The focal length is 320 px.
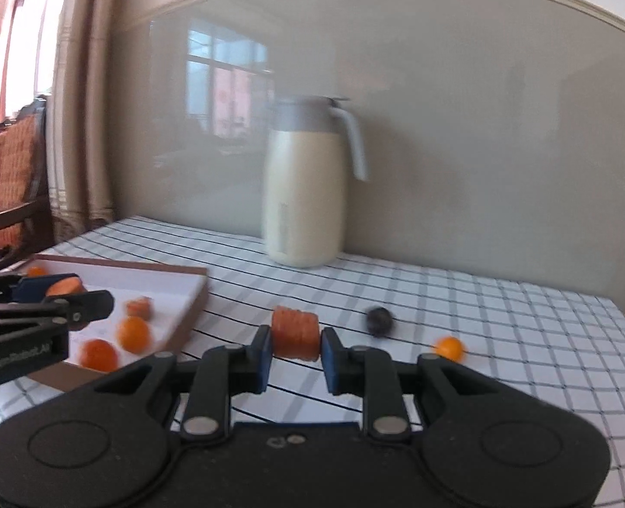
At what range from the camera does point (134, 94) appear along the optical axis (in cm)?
66.2

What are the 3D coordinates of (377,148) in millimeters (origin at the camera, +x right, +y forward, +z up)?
(114, 528, 182)

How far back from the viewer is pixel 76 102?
601 millimetres

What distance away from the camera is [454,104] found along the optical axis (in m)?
0.459

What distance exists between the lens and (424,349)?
1.105 ft

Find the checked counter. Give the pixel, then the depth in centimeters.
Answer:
(499, 331), 36.5 centimeters

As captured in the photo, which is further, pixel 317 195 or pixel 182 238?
pixel 182 238

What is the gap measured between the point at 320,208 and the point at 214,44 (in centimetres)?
43.8

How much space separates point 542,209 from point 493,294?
0.597 ft

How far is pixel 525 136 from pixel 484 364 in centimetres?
38.0

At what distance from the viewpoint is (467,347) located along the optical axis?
0.340 meters

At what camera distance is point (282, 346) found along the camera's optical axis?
0.132 metres

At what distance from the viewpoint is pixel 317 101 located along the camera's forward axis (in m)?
0.441

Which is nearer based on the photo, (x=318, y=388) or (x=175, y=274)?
(x=318, y=388)

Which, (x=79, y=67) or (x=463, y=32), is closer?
(x=463, y=32)

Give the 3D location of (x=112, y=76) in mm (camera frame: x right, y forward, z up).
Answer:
(-550, 669, 500)

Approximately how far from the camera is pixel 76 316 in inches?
5.55

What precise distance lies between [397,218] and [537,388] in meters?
0.371
